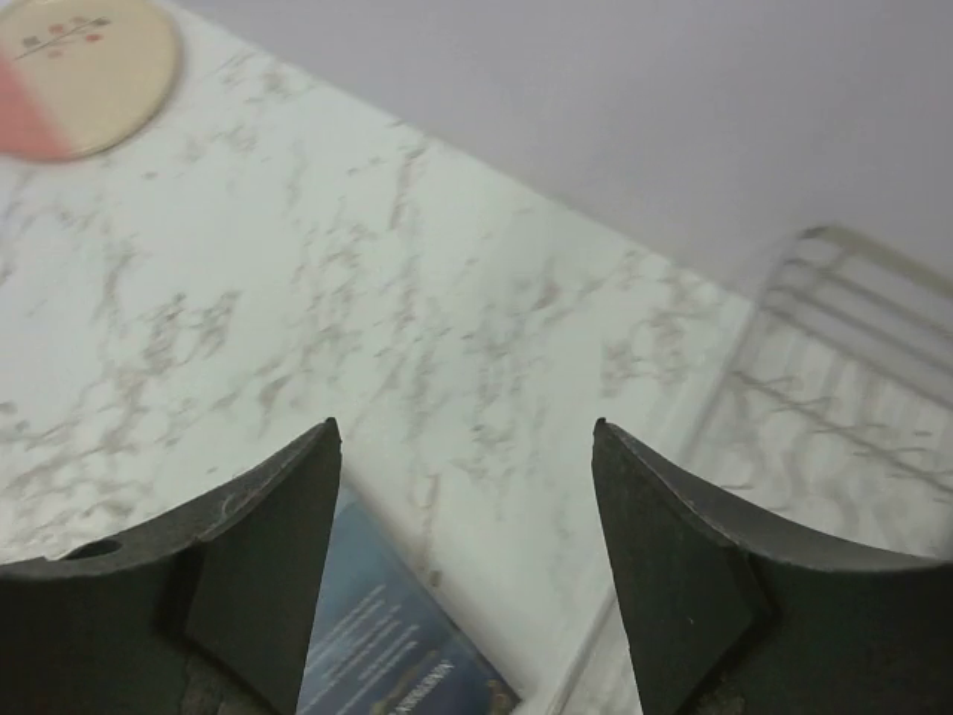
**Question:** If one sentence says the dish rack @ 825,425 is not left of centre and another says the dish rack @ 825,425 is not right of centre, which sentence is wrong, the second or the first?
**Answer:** the second

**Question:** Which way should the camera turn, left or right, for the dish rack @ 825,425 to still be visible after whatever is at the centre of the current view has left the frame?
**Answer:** right

